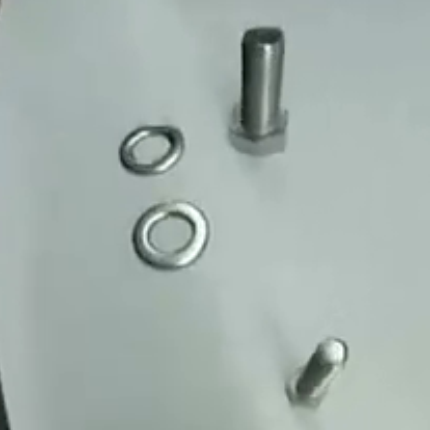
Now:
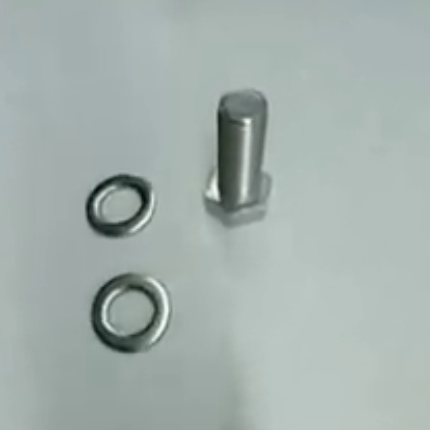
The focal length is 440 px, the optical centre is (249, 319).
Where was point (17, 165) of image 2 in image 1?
[46, 127]
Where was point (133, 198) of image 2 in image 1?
[163, 142]
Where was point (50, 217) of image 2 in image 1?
[83, 166]
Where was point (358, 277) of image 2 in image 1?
[376, 192]
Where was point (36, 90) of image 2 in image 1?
[56, 67]
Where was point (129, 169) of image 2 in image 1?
[156, 120]
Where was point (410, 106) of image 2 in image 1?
[400, 58]
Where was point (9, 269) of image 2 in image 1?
[46, 212]
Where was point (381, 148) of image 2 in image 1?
[380, 91]
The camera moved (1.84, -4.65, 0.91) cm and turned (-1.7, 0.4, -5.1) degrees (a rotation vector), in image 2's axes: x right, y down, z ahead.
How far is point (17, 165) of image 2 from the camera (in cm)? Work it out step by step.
In image 1: (46, 127)
Lens distortion: too large to triangulate
Estimated depth ≈ 21.8 cm
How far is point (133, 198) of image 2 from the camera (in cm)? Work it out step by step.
In image 1: (163, 142)
Lens distortion: too large to triangulate
Estimated depth ≈ 21.2 cm
